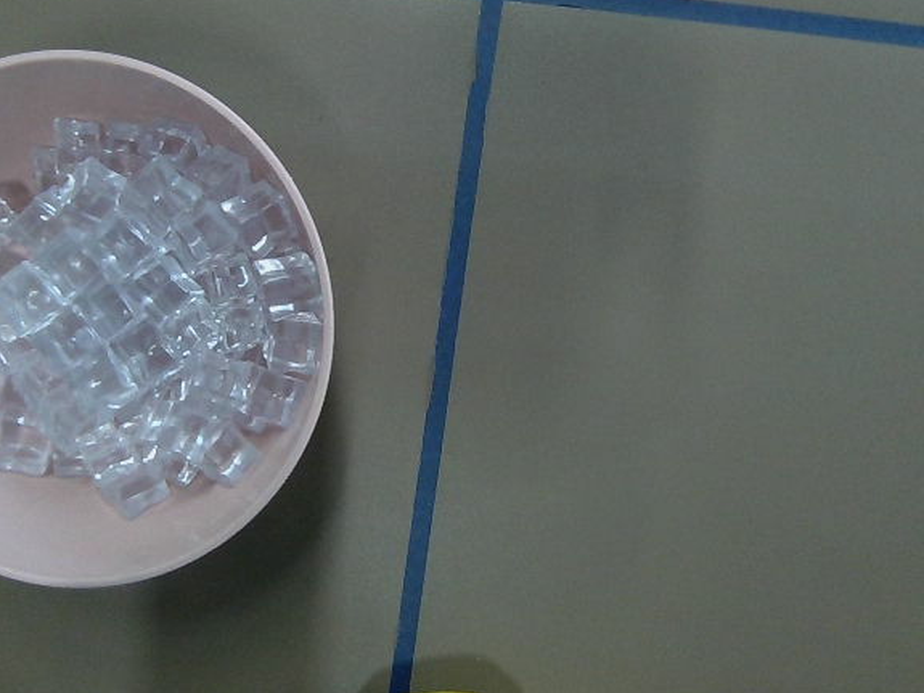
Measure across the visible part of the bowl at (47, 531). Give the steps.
Real span ≈ 19.9 cm
Opposite edges: (114, 55), (114, 584)
Span in the image = 584 − 55 = 529 px
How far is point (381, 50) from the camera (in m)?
0.36
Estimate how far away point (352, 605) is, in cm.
37.8
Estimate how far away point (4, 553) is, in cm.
29.5
